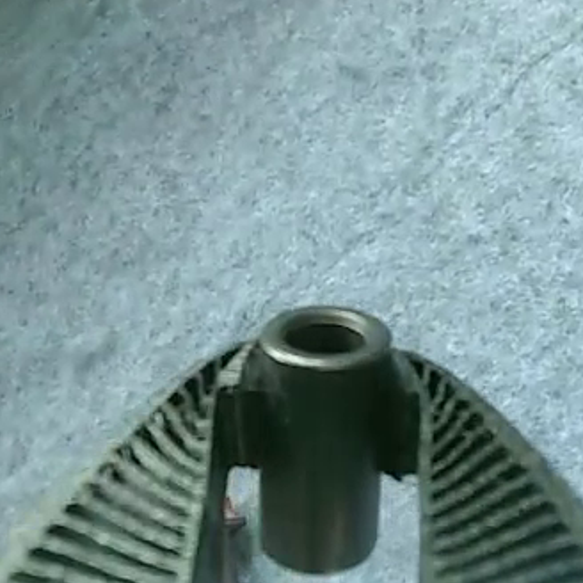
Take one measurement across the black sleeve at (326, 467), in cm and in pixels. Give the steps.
Real size ≈ 3.8 cm
Opposite edges: (326, 308), (326, 573)
Apparent size = 573 - 308 = 265 px
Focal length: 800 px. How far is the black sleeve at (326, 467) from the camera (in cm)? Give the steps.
Depth = focal length × real size / apparent size = 800 × 3.8 / 265 = 11.5 cm
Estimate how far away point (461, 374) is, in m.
0.221
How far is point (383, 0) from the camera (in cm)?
28.3
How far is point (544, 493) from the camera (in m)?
0.092
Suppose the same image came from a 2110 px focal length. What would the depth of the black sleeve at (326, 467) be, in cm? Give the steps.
Depth = focal length × real size / apparent size = 2110 × 3.8 / 265 = 30.3 cm
